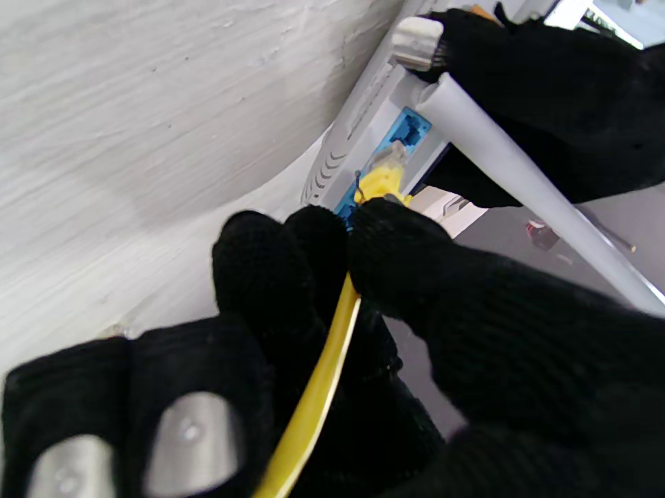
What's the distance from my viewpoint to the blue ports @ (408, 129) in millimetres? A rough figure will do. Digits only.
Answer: 150
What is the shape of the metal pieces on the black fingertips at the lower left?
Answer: Flat with rounded ends
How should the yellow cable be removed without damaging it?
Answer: Hold the plug, release its clip, and pull gently
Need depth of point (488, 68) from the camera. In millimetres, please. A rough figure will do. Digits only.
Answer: 114
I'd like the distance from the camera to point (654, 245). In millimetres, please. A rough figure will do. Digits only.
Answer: 677
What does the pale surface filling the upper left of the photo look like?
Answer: White, with a streaky texture
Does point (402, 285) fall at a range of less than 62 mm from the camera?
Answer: no
